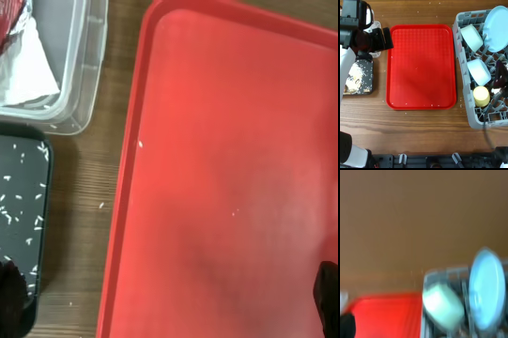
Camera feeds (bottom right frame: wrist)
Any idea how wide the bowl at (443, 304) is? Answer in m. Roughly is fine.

0.11 m.

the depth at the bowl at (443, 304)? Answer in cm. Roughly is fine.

37 cm.

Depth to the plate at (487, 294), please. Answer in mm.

417 mm.

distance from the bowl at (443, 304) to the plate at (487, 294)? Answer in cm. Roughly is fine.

12 cm.

